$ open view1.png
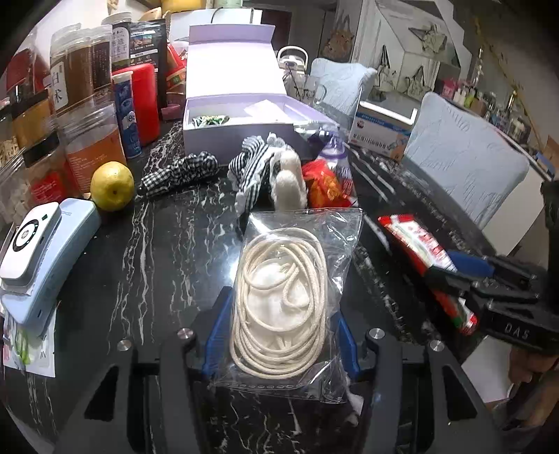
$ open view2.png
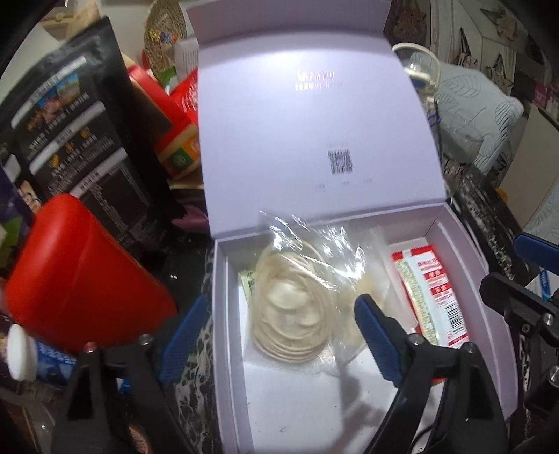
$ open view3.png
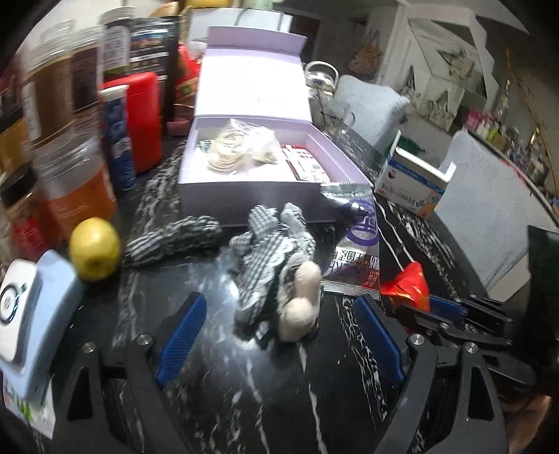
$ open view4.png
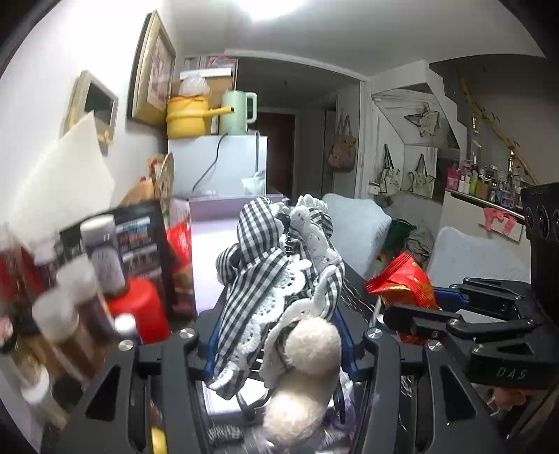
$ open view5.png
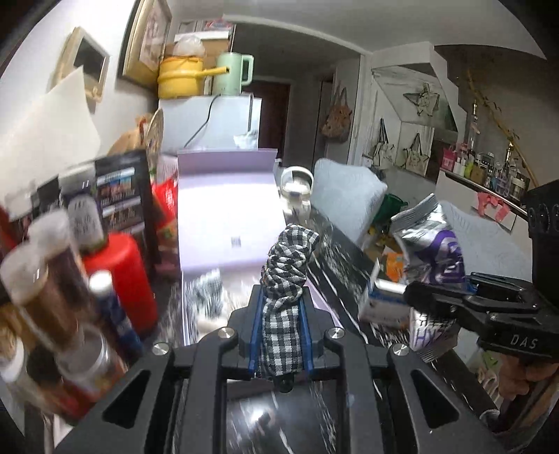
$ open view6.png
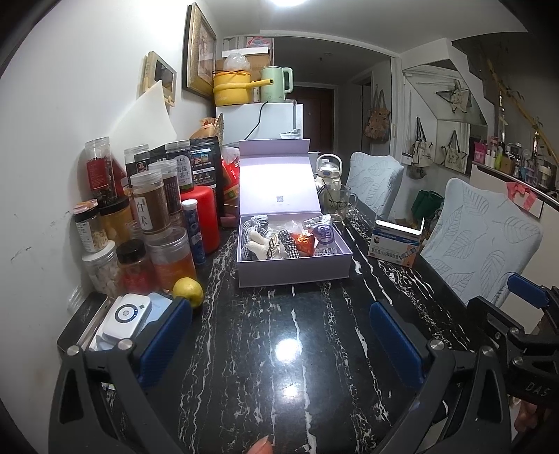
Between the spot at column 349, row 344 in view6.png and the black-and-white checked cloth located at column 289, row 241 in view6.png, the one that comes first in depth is the spot at column 349, row 344 in view6.png.
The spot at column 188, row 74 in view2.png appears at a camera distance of 264 millimeters.
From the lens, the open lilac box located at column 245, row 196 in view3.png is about 206 millimeters away.
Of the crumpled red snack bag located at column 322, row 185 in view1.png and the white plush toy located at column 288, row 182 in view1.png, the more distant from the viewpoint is the crumpled red snack bag.
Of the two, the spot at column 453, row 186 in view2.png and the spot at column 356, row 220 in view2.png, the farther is the spot at column 453, row 186 in view2.png.
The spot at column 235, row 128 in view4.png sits 970 millimeters from the camera.
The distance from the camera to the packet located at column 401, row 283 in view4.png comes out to 124 millimeters.
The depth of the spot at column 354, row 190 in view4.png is 2079 millimeters.
